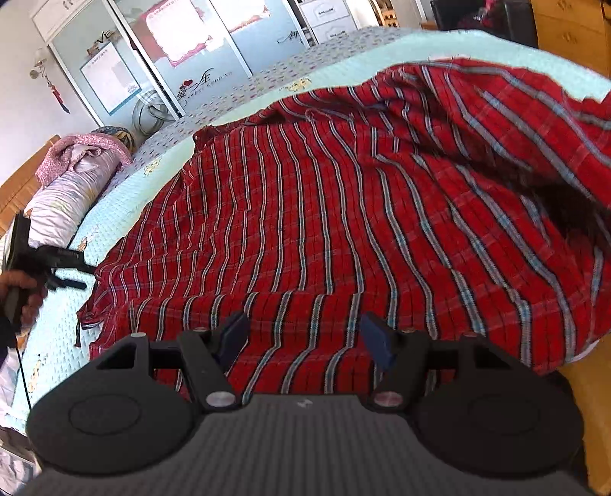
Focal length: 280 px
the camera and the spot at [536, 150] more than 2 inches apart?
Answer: yes
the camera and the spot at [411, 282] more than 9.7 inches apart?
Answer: no
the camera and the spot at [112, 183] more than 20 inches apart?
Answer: yes
